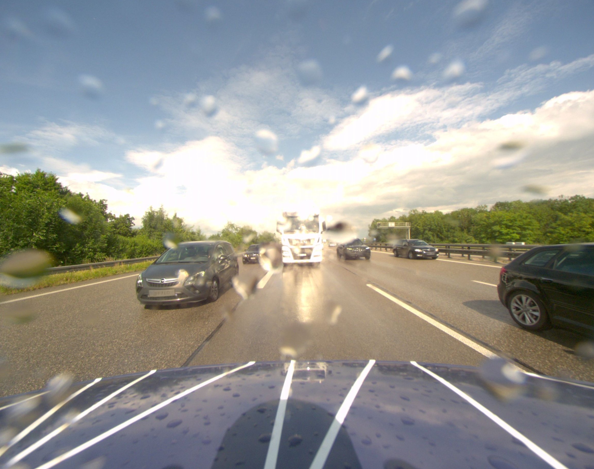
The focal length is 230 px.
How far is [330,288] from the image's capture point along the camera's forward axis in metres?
8.09

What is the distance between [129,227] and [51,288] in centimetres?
2438

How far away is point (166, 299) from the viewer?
202 inches

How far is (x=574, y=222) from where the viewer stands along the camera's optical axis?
41598 millimetres

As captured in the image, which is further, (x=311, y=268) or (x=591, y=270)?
(x=311, y=268)

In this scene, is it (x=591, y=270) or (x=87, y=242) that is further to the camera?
(x=87, y=242)

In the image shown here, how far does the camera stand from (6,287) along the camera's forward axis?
820 cm

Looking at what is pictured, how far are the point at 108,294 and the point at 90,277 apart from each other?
16.5ft

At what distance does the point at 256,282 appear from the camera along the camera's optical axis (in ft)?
32.0

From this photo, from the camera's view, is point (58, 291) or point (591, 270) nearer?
point (591, 270)

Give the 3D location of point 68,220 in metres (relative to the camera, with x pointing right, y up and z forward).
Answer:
(-15.58, 0.92, 15.77)

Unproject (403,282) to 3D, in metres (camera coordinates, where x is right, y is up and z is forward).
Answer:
(3.91, -1.79, 8.57)

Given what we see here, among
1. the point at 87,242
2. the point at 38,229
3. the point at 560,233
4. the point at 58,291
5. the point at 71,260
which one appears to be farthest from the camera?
the point at 560,233

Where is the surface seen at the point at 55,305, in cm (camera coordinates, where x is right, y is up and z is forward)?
(-734, -215, 691)

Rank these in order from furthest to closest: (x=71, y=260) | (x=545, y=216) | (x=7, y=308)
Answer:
(x=545, y=216) > (x=71, y=260) > (x=7, y=308)

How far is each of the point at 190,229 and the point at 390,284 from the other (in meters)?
30.6

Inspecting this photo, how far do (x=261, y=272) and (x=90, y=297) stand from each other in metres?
7.16

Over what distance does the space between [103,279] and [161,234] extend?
13.1m

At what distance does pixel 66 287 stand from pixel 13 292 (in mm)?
1699

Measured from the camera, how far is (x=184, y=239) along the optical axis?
28461 mm

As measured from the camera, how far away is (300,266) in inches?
537

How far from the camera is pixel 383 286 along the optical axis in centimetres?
808

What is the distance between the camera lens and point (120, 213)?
32.0m
